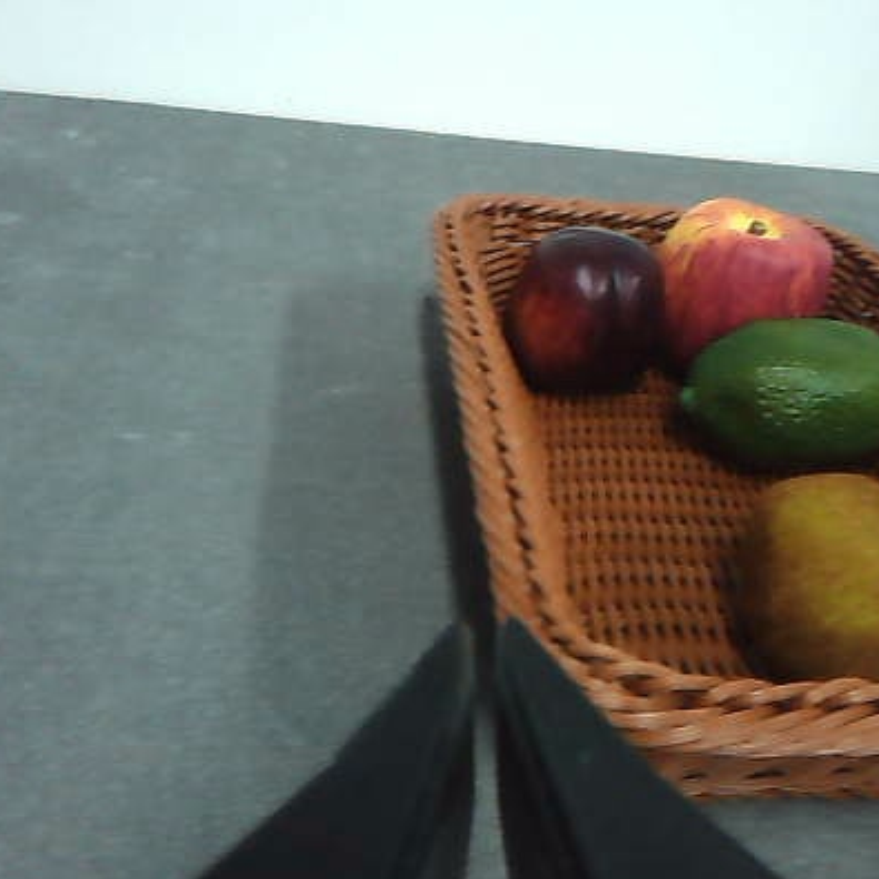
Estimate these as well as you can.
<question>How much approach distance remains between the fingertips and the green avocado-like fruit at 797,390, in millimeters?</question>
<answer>around 221 millimeters</answer>
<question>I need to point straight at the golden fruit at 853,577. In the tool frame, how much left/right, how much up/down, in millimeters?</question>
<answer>94 millimeters to the right, then 62 millimeters down</answer>
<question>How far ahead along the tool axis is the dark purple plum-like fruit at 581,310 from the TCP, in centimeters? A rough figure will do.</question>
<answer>around 26 centimeters</answer>
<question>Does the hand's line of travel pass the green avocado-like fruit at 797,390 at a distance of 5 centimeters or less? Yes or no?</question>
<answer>no</answer>
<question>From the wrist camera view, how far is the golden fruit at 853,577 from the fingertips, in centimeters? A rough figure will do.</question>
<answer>around 17 centimeters</answer>
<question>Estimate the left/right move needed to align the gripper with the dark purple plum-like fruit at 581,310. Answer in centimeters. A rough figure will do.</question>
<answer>3 centimeters to the right</answer>
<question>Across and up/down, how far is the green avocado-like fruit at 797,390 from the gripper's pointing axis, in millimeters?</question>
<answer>105 millimeters to the right, then 44 millimeters down</answer>
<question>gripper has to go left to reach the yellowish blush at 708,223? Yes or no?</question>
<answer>no</answer>
